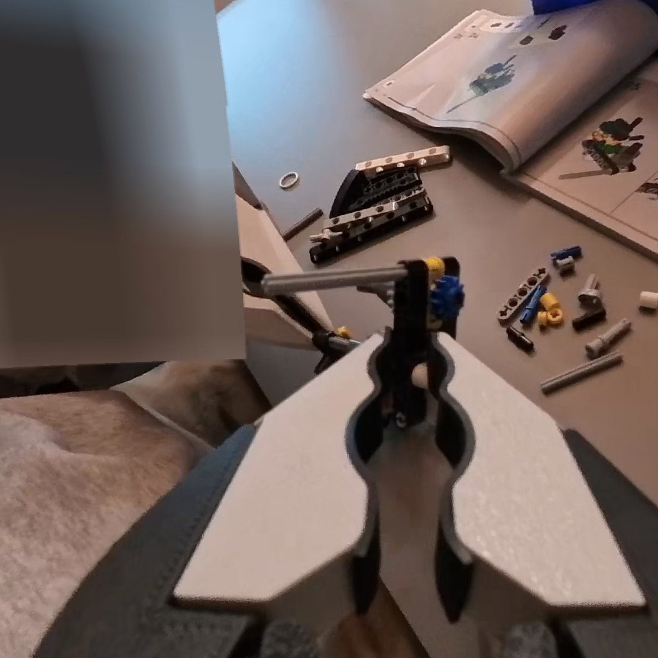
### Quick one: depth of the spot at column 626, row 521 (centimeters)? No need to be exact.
Somewhere near 6cm.

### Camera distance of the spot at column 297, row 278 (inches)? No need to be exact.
Roughly 6in from the viewpoint.

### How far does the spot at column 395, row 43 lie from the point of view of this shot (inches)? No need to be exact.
Its depth is about 18in.

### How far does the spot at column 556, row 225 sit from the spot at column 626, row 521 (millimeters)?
About 230mm, straight-line.

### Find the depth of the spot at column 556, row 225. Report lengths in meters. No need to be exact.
Estimated at 0.26m.

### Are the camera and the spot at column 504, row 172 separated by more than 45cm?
No.

